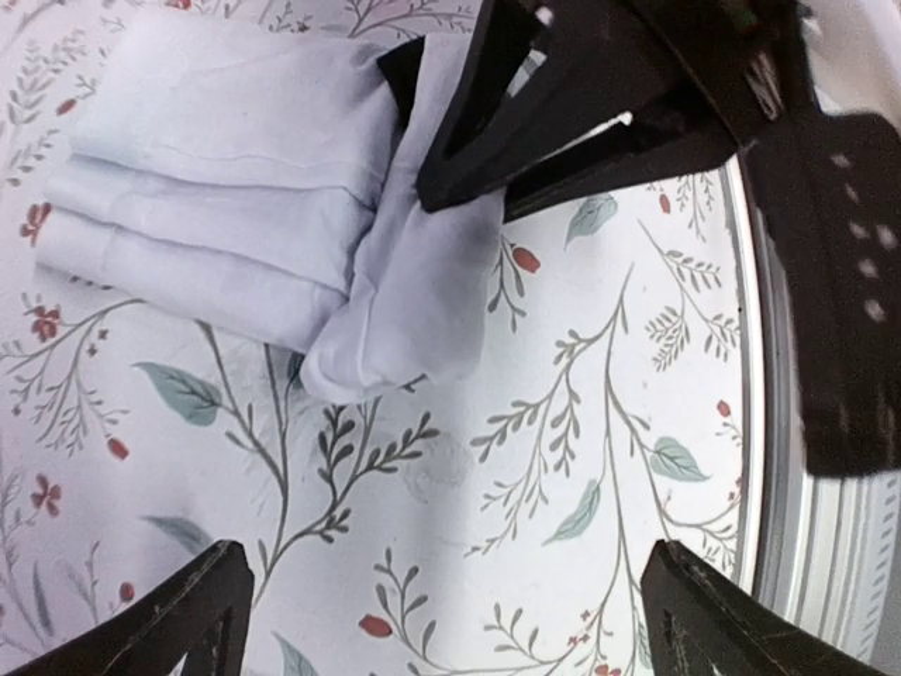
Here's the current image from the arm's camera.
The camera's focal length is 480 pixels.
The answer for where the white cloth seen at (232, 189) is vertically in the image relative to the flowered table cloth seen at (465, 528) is up.
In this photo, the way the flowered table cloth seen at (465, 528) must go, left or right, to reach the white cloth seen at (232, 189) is left.
